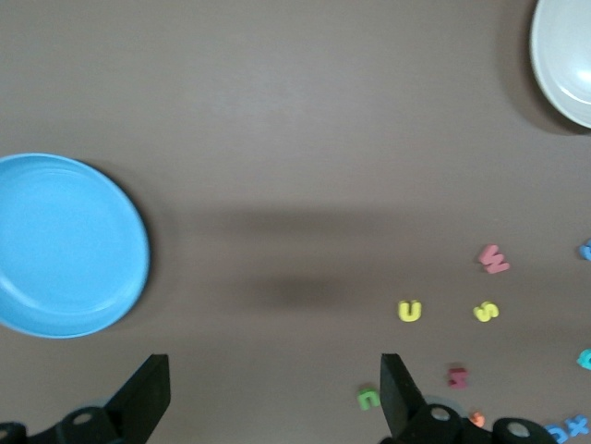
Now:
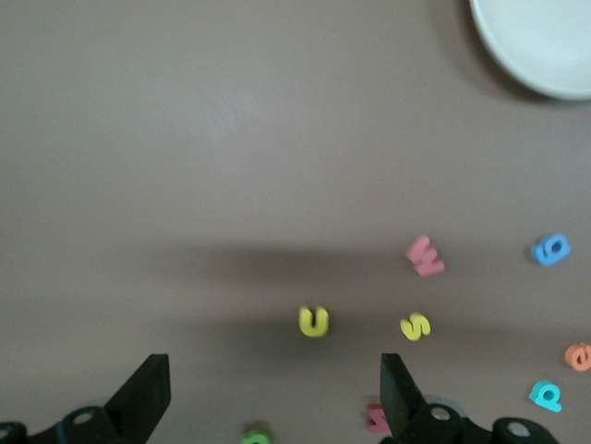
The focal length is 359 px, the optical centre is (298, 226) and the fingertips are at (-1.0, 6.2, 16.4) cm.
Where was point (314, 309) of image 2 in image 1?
[410, 302]
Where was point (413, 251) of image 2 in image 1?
[484, 257]
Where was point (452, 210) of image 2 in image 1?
[515, 222]
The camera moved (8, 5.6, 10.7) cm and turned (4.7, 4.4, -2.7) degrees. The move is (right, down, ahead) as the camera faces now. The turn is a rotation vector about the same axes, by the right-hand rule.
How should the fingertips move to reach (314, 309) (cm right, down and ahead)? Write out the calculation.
In image 1: (410, 302)
Lens distortion: small
With the camera's turn undone = (410, 302) rotated by (-4.7, -4.4, 2.7) degrees = (378, 336)
Shift in x = 378 − 314 = 64 px
Pixels from centre = 378 − 298 = 80 px
Depth = (focal length × move right − pixels from centre × move ahead) / shift = (359 × 8 − 80 × 10.7) / 64 = (2872 − 856) / 64 = 2016 / 64 = 31.5 cm
Right of the camera = (x − centre x) × depth / focal length = (314 − 298) × 31.5 / 359 = 1.4 cm
Down from the camera = (y − centre y) × depth / focal length = (309 − 226) × 31.5 / 359 = 7.3 cm
From the fingertips = (right, down, depth) − fingertips = (1.4, 7.3, 31.5) − (-1.0, 6.2, 16.4) = (2.4, 1.1, 15.1) cm
Would closing now pinch that exact spot? no
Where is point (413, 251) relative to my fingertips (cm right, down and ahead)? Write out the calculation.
In image 1: (484, 257)
Lens distortion: small
With the camera's turn undone = (484, 257) rotated by (-4.7, -4.4, 2.7) degrees = (450, 293)
Shift in y = 293 − 251 = 42 px
Pixels from centre = 293 − 226 = 67 px
Depth = (focal length × move down − pixels from centre × move ahead) / shift = (359 × 5.6 − 67 × 10.7) / 42 = (2010.4 − 716.9) / 42 = 1293.5 / 42 = 30.8 cm
Right of the camera = (x − centre x) × depth / focal length = (413 − 298) × 30.8 / 359 = 9.9 cm
Down from the camera = (y − centre y) × depth / focal length = (251 − 226) × 30.8 / 359 = 2.1 cm
From the fingertips = (right, down, depth) − fingertips = (9.9, 2.1, 30.8) − (-1.0, 6.2, 16.4) = (10.9, -4.1, 14.4) cm
Would closing now pinch that exact spot? no
